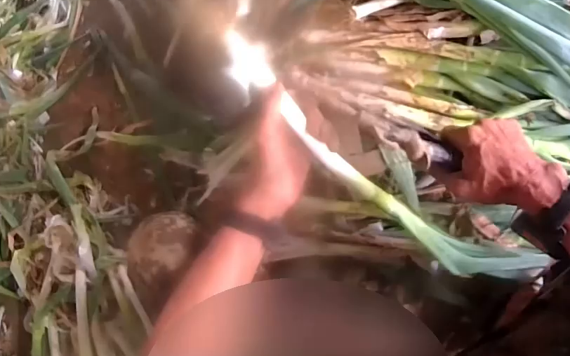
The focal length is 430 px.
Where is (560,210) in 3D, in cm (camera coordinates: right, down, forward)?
(25.8, 4.7, 35.1)

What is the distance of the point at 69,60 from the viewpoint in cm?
113.7

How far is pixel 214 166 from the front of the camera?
0.969 m

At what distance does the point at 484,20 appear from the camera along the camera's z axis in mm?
499

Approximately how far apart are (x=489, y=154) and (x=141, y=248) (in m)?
0.384

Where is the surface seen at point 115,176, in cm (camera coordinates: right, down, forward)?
(-42.4, 1.2, 103.3)

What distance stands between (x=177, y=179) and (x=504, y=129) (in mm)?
783

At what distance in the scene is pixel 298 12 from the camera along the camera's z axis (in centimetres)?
61.0

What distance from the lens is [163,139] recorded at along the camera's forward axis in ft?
3.434

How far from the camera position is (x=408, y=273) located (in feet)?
2.775

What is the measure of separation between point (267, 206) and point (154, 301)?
179mm

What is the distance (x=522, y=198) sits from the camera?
0.375 meters

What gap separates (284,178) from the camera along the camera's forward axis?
0.461 m

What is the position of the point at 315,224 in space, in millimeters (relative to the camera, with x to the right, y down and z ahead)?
(60, 94, 865)

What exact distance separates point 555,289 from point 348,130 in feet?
1.193

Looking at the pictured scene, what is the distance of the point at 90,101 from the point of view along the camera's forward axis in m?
1.090

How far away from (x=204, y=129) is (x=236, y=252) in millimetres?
613
